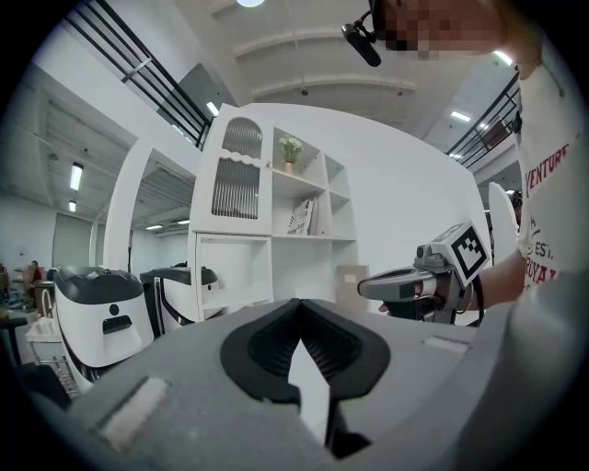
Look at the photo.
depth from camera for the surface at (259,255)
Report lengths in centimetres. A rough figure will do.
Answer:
62 centimetres
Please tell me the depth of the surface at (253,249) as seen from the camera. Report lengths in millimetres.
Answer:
685 millimetres
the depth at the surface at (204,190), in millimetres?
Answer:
427 millimetres
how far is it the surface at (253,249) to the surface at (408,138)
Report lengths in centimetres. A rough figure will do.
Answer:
214 centimetres
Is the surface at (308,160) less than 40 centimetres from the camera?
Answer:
no
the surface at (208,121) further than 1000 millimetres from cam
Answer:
yes
